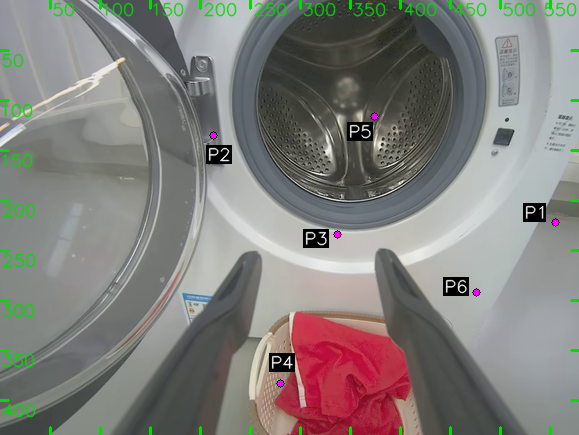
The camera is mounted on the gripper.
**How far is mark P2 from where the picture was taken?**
From the lens, mark P2 is about 0.440 metres away.

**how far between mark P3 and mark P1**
As the crow flies, mark P3 to mark P1 is 1.224 metres.

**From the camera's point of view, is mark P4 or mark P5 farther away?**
Between mark P5 and mark P4, the one lying at greater depth is mark P5.

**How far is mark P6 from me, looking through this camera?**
Mark P6 is at a depth of 0.455 metres.

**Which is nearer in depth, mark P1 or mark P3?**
For mark P1 versus mark P3, closer to the camera is mark P3.

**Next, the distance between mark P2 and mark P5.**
The Euclidean distance from mark P2 to mark P5 measures 0.468 metres.

